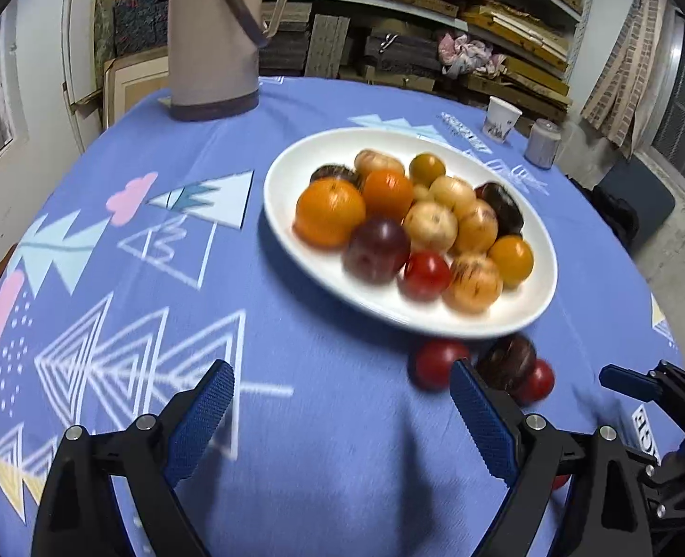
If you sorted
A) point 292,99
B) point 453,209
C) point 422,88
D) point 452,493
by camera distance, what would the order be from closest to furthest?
point 452,493, point 453,209, point 292,99, point 422,88

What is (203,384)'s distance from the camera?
92mm

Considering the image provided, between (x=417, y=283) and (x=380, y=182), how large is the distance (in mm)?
79

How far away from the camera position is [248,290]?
18.4cm

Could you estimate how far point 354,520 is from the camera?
10.6cm

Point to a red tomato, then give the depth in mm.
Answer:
(436, 362), 145 mm

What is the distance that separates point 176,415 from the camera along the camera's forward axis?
0.240ft

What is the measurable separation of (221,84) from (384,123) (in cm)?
26.2

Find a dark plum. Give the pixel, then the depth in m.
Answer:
(506, 362), 0.139 m

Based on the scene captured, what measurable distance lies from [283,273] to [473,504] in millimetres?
192

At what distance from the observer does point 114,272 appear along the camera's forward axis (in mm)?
173

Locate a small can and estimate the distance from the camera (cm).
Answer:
(542, 143), 41.6 cm

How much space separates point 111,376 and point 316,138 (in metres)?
0.266

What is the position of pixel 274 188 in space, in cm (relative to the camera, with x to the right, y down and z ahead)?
(-5.1, -6.7, 20.7)

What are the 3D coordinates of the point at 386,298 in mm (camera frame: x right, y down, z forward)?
(28, 13, 186)

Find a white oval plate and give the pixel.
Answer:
(289, 226)

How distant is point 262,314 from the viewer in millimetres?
175

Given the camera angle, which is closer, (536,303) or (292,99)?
(536,303)

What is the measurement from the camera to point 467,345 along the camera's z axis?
18.0 cm

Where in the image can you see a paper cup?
(501, 120)

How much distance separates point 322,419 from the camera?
0.140 metres

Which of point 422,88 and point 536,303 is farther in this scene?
point 422,88

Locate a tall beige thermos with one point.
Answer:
(214, 42)
